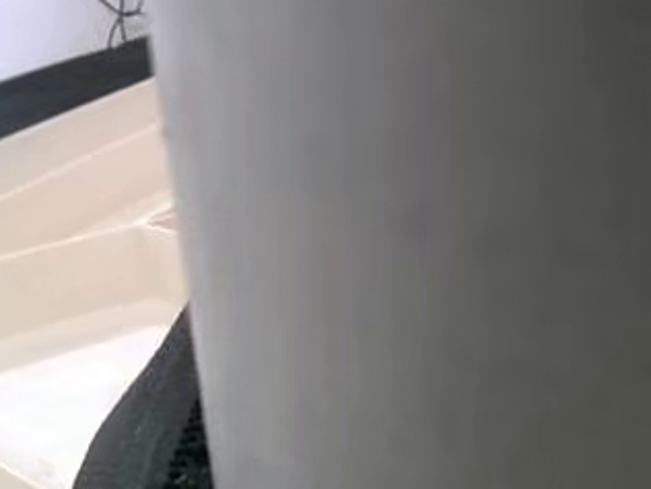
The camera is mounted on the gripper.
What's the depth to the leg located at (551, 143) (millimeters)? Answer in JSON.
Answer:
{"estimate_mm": 44}
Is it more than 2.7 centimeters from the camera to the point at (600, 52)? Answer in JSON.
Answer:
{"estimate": true}
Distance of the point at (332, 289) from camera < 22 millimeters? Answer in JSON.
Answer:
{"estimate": false}
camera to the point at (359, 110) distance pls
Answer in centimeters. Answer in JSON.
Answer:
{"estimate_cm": 4.6}
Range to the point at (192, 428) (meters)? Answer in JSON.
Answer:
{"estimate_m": 0.069}
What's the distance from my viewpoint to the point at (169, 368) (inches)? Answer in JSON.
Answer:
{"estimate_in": 2.8}
